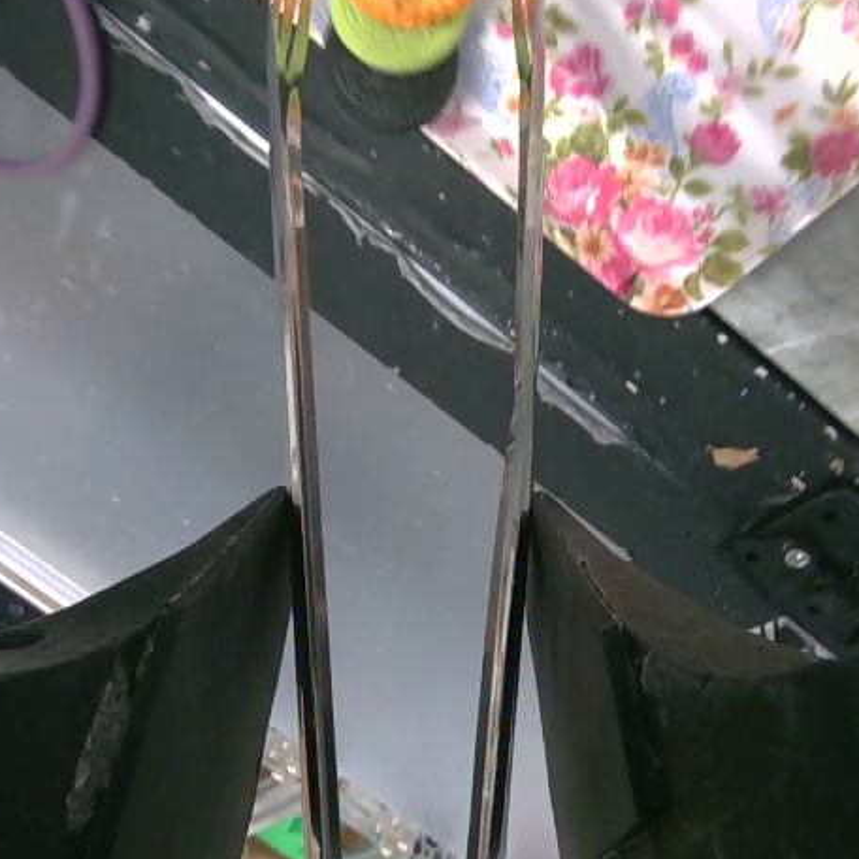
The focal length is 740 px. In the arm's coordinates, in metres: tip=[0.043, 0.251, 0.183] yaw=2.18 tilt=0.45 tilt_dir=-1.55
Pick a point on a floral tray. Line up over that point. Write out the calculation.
Floral tray: pixel (729, 91)
Spot straight below the gripper: (591, 212)
Gap right in the picture ≈ 0.039 m
Gap up in the picture ≈ 0.045 m
Picture right, in the arm's axes = (cos(yaw), sin(yaw)) = (cos(2.18), sin(2.18)) = (-0.572, 0.820)
Picture up, in the arm's axes = (-sin(yaw), cos(yaw)) = (-0.820, -0.572)
Move = gap right × picture right + gap up × picture up = 0.039 × (-0.572, 0.820) + 0.045 × (-0.820, -0.572) = (-0.059, 0.006) m
Target = tip + move = (0.043, 0.251) + (-0.059, 0.006) = (-0.016, 0.257) m
Distance to move = √((-0.059)² + 0.006²) = 0.059 m
Lined up to begin with (within 0.02 m)? 0.059 ≥ 0.02, so no
